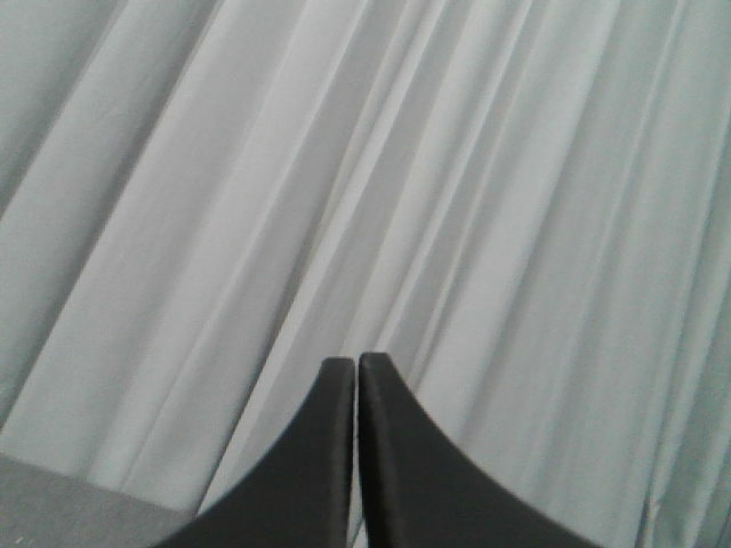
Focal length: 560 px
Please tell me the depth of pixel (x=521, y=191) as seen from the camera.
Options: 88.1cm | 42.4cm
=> 88.1cm
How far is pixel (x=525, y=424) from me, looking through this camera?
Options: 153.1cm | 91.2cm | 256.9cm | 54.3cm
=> 91.2cm
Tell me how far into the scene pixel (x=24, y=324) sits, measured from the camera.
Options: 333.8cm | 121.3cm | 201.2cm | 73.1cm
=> 73.1cm
